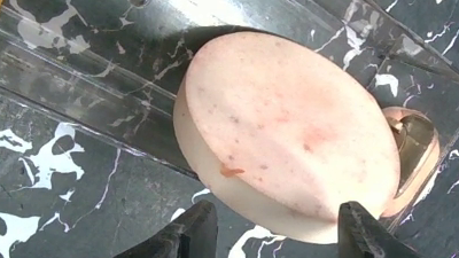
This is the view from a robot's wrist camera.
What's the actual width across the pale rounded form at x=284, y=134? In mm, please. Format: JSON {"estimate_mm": 85}
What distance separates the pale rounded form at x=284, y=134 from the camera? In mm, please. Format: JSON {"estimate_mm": 172}
